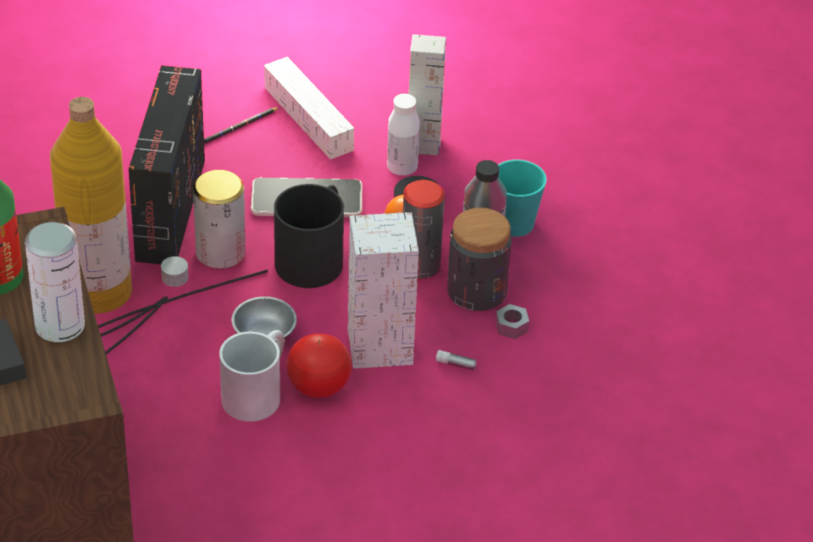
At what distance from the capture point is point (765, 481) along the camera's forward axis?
2681 millimetres

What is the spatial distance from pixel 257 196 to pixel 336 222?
209 millimetres

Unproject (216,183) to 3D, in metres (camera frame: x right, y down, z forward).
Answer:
(-0.245, -0.113, 2.858)

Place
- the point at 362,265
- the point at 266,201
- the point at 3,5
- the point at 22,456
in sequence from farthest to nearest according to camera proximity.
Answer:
the point at 3,5
the point at 266,201
the point at 362,265
the point at 22,456

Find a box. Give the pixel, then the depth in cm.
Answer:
(167, 164), 281.8 cm

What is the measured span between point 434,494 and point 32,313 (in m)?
0.55

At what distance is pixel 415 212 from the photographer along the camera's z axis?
111.55 inches

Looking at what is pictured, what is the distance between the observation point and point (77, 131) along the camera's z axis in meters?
2.68

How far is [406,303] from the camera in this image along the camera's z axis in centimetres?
272.6

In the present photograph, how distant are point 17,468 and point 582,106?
3.867 ft

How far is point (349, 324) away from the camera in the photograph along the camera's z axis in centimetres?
281.6

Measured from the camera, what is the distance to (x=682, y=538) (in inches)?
102.84

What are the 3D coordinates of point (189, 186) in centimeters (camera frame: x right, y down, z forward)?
(-29.0, -11.3, 296.3)

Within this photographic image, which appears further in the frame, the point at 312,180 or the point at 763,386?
the point at 312,180

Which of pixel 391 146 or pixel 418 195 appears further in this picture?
pixel 391 146

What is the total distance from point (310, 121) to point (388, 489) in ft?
2.16

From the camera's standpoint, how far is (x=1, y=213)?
235.6 cm

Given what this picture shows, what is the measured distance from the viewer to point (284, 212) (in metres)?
2.90
